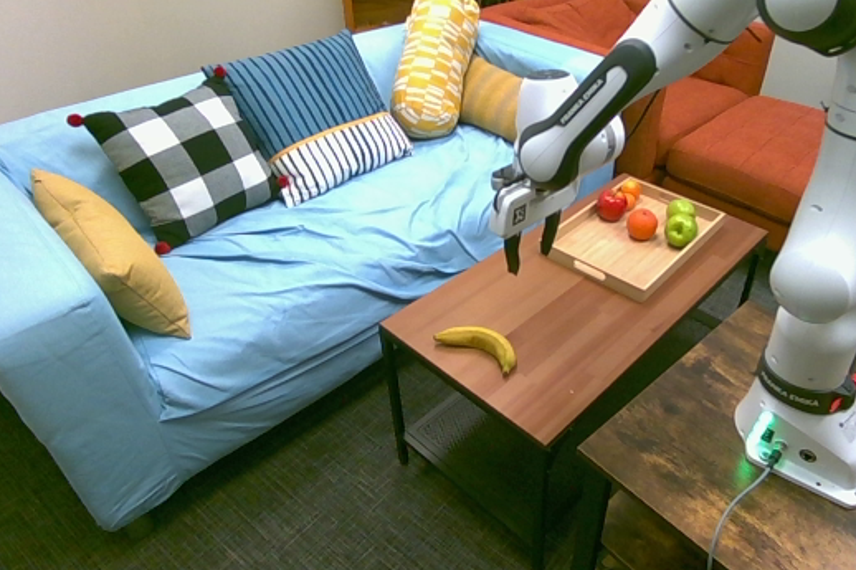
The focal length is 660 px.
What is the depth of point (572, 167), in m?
0.902
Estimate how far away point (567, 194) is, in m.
1.159
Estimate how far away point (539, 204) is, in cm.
110.2
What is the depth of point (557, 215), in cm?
117.6
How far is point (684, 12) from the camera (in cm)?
76.0
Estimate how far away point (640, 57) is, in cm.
79.2
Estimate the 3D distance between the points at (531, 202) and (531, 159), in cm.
17.9
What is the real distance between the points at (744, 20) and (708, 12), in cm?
5.1
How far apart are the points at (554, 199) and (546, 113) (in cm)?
18.5
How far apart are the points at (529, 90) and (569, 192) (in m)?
0.234
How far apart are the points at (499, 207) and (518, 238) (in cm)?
8.5
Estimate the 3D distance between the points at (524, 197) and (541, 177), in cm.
14.5
